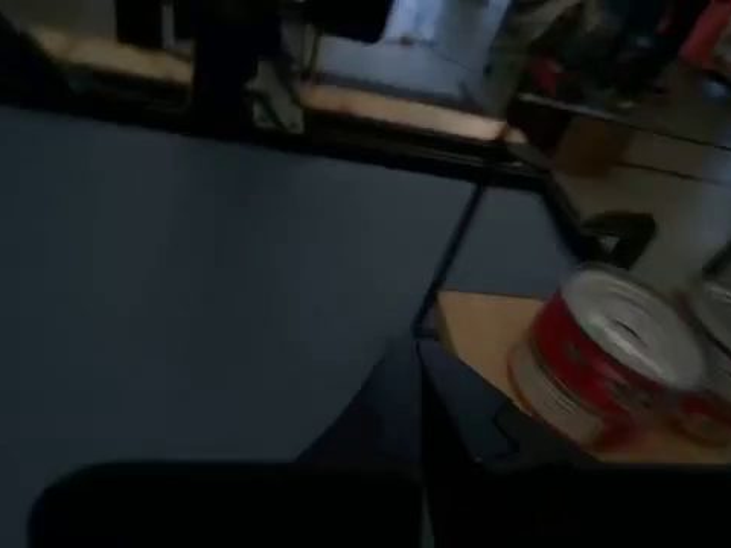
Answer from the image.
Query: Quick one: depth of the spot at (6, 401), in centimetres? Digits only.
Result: 26
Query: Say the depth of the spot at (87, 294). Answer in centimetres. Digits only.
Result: 32
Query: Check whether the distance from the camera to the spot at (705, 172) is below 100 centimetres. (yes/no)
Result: no
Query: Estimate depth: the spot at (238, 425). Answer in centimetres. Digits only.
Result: 28
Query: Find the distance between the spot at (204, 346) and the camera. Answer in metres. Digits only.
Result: 0.31
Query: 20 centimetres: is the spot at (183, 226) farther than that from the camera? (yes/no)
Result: yes
